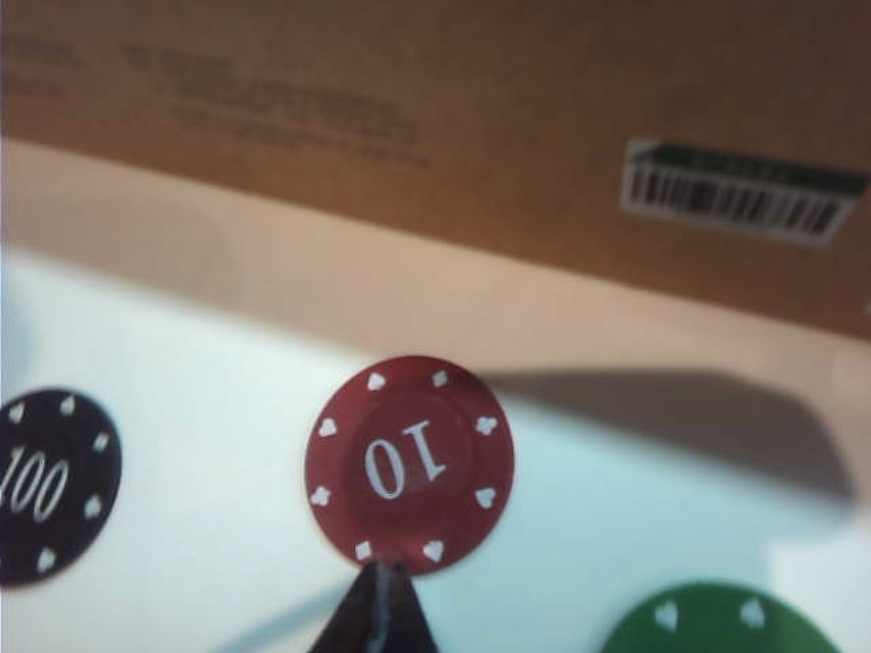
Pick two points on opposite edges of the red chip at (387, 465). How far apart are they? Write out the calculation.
Actual size ≈ 3.8 cm
Edges: (306, 465), (512, 465)
Apparent size = 512 - 306 = 206 px
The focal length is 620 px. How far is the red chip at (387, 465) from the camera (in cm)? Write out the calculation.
Depth = focal length × actual size / apparent size = 620 × 3.8 / 206 = 11.4 cm
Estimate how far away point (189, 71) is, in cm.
10.1
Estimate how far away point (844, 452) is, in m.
0.10
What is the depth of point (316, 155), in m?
0.11
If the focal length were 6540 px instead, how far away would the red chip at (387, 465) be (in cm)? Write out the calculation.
Depth = focal length × actual size / apparent size = 6540 × 3.8 / 206 = 120.6 cm
